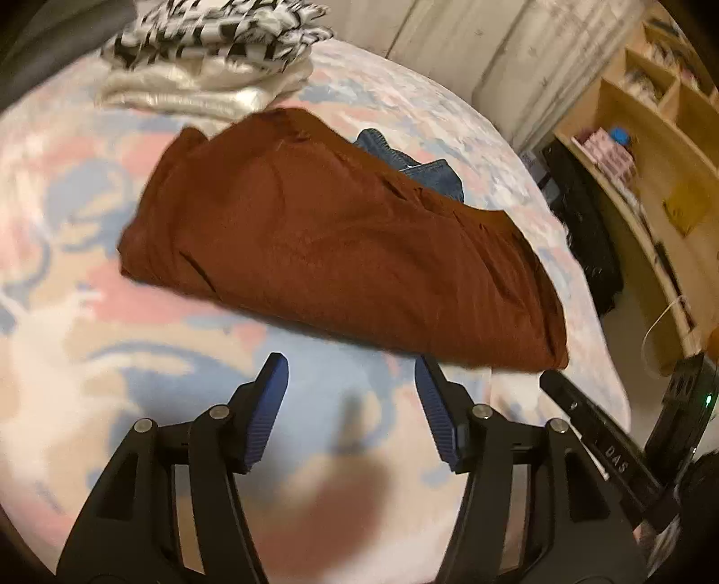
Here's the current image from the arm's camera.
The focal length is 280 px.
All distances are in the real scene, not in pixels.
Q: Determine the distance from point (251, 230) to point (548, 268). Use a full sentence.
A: The distance from point (251, 230) to point (548, 268) is 24.6 in.
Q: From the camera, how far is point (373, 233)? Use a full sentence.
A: Point (373, 233) sits 9.5 in from the camera.
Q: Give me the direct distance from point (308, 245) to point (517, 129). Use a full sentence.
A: The distance of point (308, 245) from point (517, 129) is about 61.1 in.
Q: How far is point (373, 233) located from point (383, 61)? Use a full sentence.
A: A straight line from point (373, 233) to point (383, 61) would be 45.0 in long.
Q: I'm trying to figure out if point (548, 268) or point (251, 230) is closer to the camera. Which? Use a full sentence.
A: Comparing how far point (548, 268) and point (251, 230) are from the camera, the nearer is point (251, 230).
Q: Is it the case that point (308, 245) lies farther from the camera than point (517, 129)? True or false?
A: false
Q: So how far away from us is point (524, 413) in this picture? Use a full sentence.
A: In this image, the depth of point (524, 413) is roughly 10.5 in.
